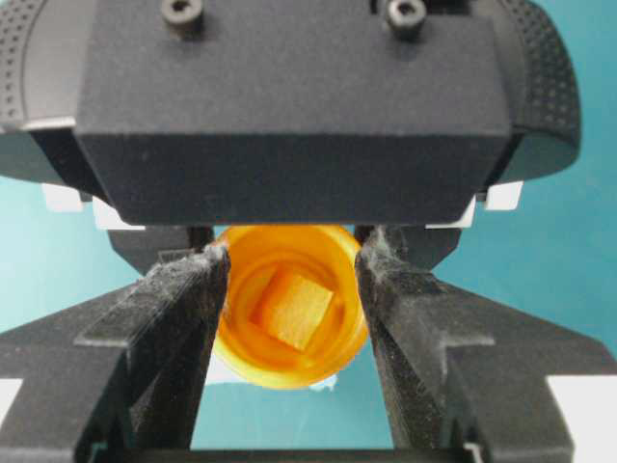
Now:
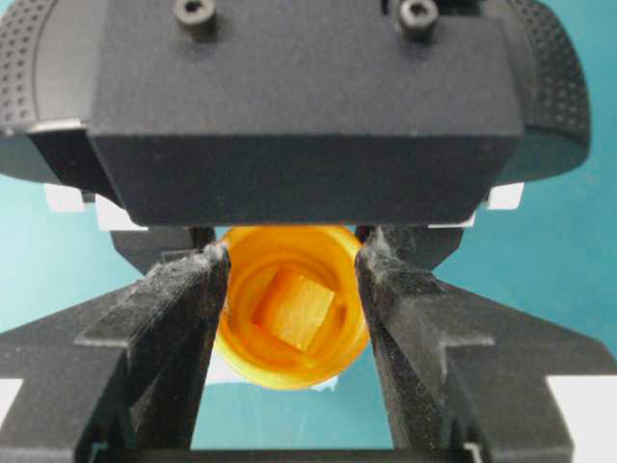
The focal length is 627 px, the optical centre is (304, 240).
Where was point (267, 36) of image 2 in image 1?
[254, 35]
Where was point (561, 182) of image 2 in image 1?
[562, 183]
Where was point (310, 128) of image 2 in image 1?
[297, 127]
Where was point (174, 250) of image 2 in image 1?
[171, 249]
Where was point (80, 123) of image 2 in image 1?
[67, 122]
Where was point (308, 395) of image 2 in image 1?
[307, 395]
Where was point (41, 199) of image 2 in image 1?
[40, 199]
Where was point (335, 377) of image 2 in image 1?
[334, 376]
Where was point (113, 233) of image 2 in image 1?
[110, 233]
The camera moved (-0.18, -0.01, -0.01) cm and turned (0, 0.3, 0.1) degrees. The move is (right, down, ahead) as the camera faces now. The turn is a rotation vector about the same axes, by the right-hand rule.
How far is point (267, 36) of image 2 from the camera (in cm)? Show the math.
Same point in image 1: (254, 35)
Lens distortion: small
Corrected for the turn = (254, 35) rotated by (0, -0.3, -0.1) degrees = (250, 35)
Shift in x = 250 - 267 = -17 px
Pixels from centre = 250 - 304 = -54 px
Depth = (focal length * move right - pixels from centre * move ahead) / shift = (627 * (-0.18) - (-54) * (-0.01)) / (-17) = (-112.86 - 0.54) / (-17) = -113.4 / (-17) = 6.7 cm
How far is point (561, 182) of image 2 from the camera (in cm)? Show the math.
Same point in image 1: (562, 183)
Lens distortion: small
Corrected for the turn = (562, 183) rotated by (0, -0.3, -0.1) degrees = (558, 183)
Shift in x = 558 - 561 = -3 px, too small to triangulate
Depth by eye: about 35.2 cm
